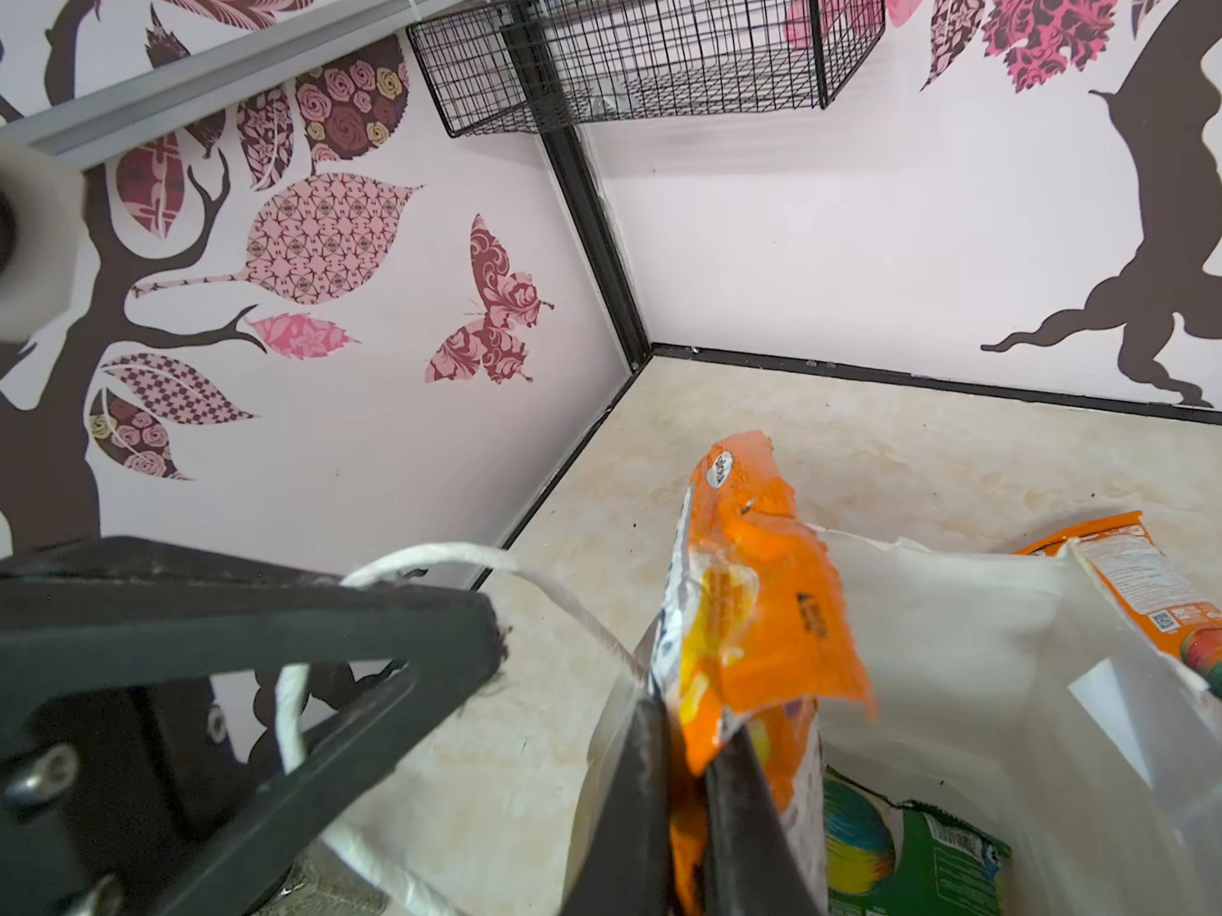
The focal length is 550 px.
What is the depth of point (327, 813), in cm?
9.9
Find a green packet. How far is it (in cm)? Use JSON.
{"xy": [914, 865], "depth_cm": 30.0}
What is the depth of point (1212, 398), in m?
0.52
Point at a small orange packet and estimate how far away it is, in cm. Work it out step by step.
Pixel: (754, 649)
Edge pixels: (659, 684), (859, 661)
Span in the image = √((859 - 659)² + (684 - 661)²) = 201 px
Physical span ≈ 3.1 cm
Depth = focal length × physical span / span in the image = 550 × 3.1 / 201 = 8.5 cm
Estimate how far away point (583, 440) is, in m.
0.72
